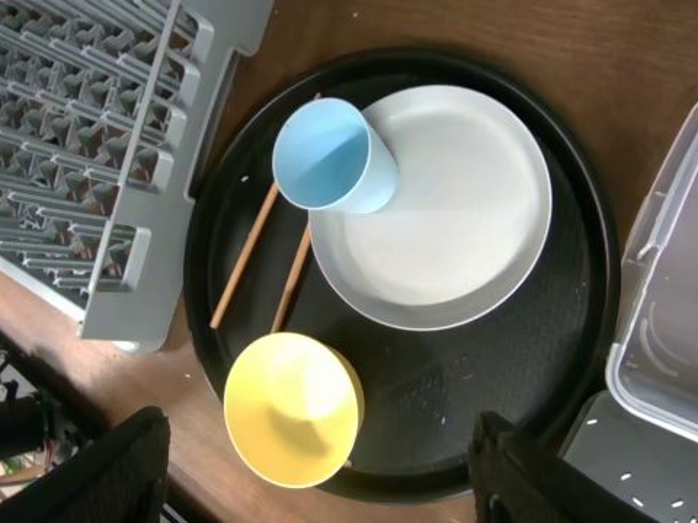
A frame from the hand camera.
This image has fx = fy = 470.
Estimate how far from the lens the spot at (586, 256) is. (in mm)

338 millimetres

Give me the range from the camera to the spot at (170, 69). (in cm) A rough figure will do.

39 centimetres

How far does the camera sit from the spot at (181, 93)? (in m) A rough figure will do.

0.41 metres

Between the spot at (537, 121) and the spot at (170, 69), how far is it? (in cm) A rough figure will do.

30 centimetres

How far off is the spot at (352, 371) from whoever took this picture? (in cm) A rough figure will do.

38 centimetres

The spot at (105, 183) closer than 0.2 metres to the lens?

no

